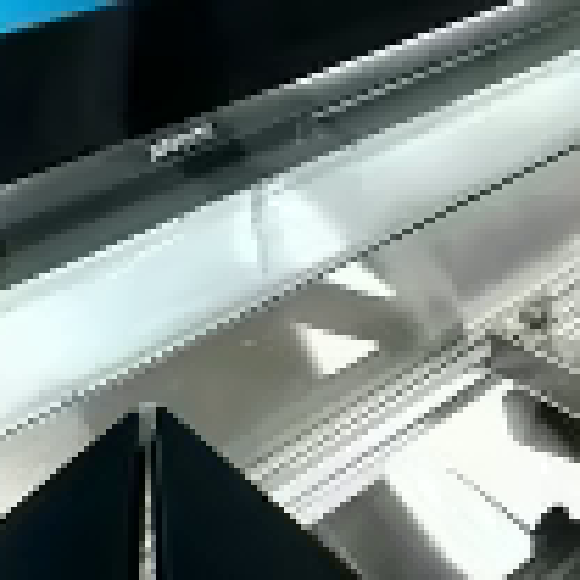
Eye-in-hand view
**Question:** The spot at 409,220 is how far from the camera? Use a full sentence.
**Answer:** The estimated depth of the spot at 409,220 from the camera is 506 millimeters.

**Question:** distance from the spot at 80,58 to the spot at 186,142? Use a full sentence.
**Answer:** The Euclidean distance from the spot at 80,58 to the spot at 186,142 measures 52 millimeters.

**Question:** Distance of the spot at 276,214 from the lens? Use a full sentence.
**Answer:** The distance from the camera to the spot at 276,214 is 451 millimeters.

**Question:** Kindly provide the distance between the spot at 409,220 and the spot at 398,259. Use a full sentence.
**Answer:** In the real scene, the spot at 409,220 and the spot at 398,259 are separated by 15 millimeters, point to point.

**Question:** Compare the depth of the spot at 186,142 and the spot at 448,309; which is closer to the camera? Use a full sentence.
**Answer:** Between the spot at 186,142 and the spot at 448,309, the one closer to the camera is the spot at 186,142.

